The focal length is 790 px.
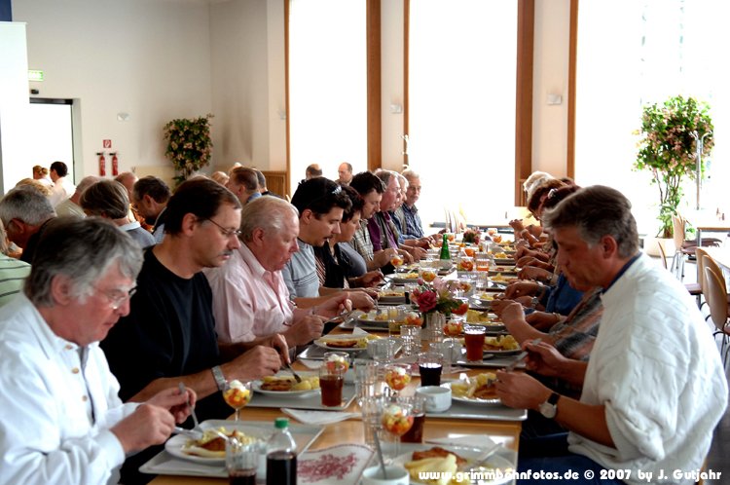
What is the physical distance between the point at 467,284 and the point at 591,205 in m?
2.25

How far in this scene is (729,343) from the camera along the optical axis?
21.0 feet

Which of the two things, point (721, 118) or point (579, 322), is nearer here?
point (579, 322)

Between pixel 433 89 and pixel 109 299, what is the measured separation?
38.3 feet

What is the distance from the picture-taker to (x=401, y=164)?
1345 cm

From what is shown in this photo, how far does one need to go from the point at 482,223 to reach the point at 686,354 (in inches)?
375

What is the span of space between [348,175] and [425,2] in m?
3.57

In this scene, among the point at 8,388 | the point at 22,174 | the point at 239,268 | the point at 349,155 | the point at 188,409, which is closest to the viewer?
the point at 8,388

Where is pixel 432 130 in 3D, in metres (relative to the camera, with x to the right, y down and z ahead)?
(1.13, -1.87, 13.16)

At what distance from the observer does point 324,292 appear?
4727 mm

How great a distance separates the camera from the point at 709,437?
7.38 ft

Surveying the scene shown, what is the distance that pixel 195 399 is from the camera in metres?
2.13

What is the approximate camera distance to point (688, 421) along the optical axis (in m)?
2.20

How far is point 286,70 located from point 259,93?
2.49ft

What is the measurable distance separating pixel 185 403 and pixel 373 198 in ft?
13.4

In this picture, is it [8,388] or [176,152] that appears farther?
[176,152]

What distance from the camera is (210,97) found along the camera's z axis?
15.2 m

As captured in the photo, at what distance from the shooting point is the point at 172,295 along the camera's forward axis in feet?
8.93

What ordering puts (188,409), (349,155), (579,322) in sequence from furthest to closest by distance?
1. (349,155)
2. (579,322)
3. (188,409)

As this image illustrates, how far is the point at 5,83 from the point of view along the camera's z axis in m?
8.71

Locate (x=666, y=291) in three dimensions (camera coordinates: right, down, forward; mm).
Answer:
(870, 142, 2279)

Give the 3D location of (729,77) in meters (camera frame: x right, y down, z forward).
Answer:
(5.30, -2.40, 11.47)

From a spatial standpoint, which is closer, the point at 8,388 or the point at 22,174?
the point at 8,388
